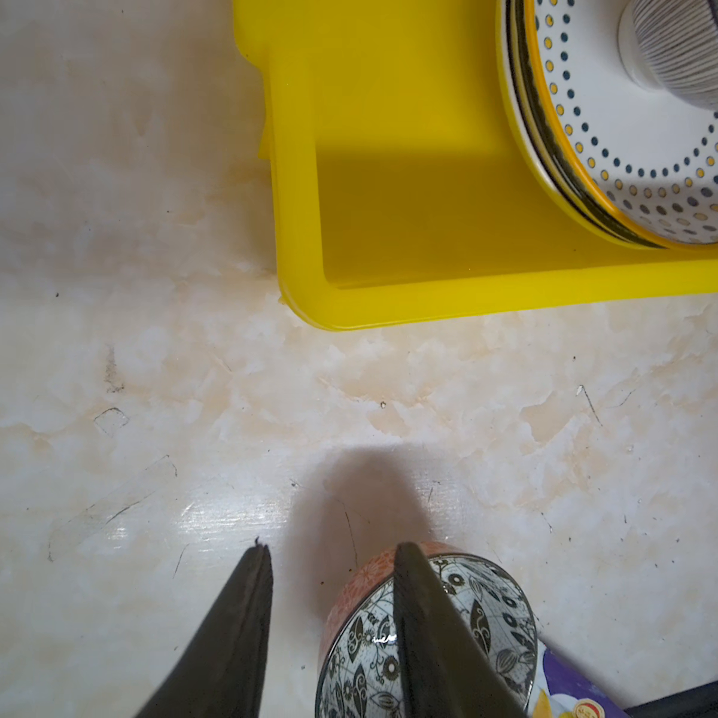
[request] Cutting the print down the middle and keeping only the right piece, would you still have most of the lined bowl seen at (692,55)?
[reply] yes
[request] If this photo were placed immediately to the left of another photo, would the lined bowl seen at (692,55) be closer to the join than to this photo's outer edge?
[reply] yes
